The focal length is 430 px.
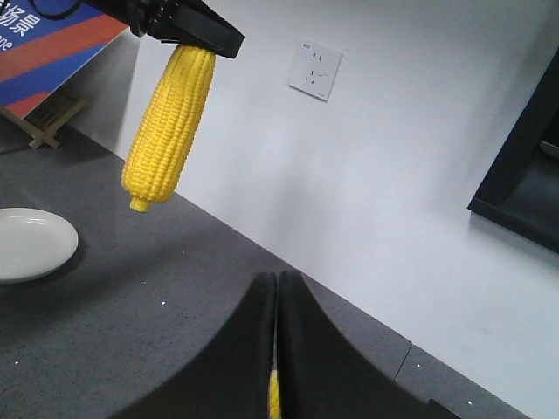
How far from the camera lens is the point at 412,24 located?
2.201 feet

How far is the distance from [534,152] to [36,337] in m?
0.73

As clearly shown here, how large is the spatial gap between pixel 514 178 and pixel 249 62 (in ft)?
1.67

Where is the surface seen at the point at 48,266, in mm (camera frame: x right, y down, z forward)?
(-384, 115, 710)

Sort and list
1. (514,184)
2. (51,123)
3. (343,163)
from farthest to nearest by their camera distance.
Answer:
(51,123) → (343,163) → (514,184)

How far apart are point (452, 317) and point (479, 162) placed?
282mm

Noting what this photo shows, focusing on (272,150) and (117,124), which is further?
(117,124)

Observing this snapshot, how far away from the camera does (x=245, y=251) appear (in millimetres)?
917

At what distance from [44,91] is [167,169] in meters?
0.63

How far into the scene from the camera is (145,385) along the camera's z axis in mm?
595

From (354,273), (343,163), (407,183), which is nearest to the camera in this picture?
(407,183)

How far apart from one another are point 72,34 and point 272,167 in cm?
51.9

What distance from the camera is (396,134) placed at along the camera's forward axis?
0.73 metres

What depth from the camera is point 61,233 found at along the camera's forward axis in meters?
0.78

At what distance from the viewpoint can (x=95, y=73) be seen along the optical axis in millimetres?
1077

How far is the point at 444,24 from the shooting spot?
0.65 m

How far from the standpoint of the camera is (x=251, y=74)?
2.759 ft

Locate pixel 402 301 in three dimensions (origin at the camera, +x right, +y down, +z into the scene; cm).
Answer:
(22.0, 19.7, 81.1)

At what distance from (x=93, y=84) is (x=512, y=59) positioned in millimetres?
935

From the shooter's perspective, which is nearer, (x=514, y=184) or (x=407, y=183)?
(x=514, y=184)

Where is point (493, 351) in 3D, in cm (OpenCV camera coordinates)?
(35.6, 26.5, 74.8)

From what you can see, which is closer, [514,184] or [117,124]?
[514,184]

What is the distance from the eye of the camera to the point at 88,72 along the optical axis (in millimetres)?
1089
